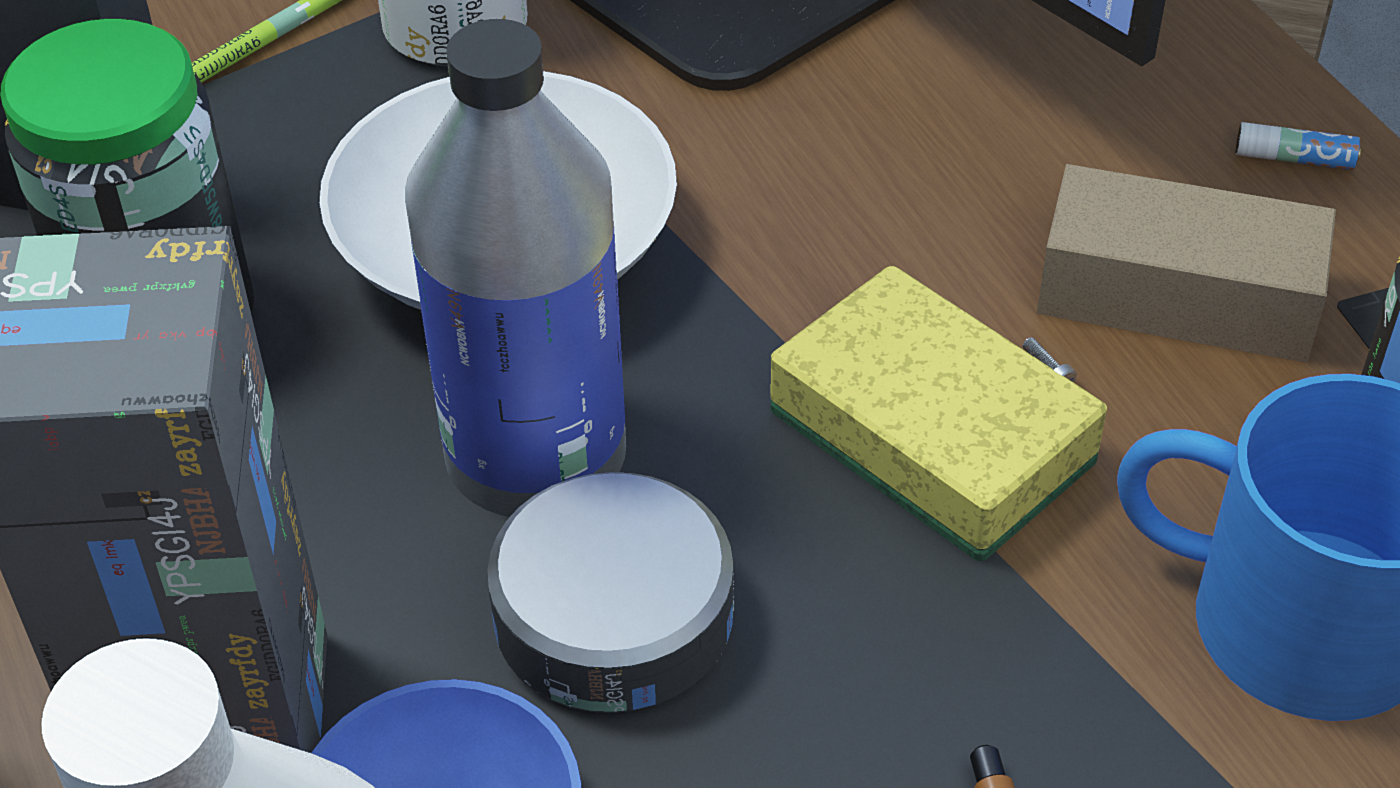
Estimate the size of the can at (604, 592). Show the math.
Physical span: about 8.3 cm
Opposite edges: (489, 592), (732, 592)
Span in the image = 732 - 489 = 243 px
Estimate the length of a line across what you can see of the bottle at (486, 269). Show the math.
Physical span: about 6.8 cm
Opposite edges: (417, 279), (615, 251)
Span in the image = sqrt((615 - 417)^2 + (279 - 251)^2) = 200 px
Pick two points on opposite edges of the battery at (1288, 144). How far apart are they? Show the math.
Physical span: about 5.1 cm
Opposite edges: (1237, 138), (1359, 154)
Span in the image = sqrt((1359 - 1237)^2 + (154 - 138)^2) = 123 px
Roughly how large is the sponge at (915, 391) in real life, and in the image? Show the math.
Physical span: about 11.2 cm
Opposite edges: (817, 320), (1058, 495)
Span in the image = sqrt((1058 - 817)^2 + (495 - 320)^2) = 298 px
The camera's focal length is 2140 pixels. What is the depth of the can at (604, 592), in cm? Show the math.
Distance from the camera = focal length * physical span / span in the image = 2140 * 8.3 / 243 = 73.1 cm
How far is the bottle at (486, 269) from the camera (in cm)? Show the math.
Distance from the camera = focal length * physical span / span in the image = 2140 * 6.8 / 200 = 72.8 cm
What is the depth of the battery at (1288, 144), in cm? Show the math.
Distance from the camera = focal length * physical span / span in the image = 2140 * 5.1 / 123 = 88.7 cm
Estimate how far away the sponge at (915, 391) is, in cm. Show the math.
Distance from the camera = focal length * physical span / span in the image = 2140 * 11.2 / 298 = 80.4 cm
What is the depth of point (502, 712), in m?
0.712
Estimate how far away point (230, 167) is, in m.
0.927
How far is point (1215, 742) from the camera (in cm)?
72.6
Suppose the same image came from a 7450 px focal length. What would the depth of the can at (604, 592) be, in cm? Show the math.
Distance from the camera = focal length * physical span / span in the image = 7450 * 8.3 / 243 = 254.5 cm
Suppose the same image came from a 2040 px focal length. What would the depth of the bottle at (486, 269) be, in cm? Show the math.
Distance from the camera = focal length * physical span / span in the image = 2040 * 6.8 / 200 = 69.4 cm
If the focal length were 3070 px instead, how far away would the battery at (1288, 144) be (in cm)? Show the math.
Distance from the camera = focal length * physical span / span in the image = 3070 * 5.1 / 123 = 127.3 cm
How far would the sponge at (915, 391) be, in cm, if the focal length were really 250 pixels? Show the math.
Distance from the camera = focal length * physical span / span in the image = 250 * 11.2 / 298 = 9.4 cm
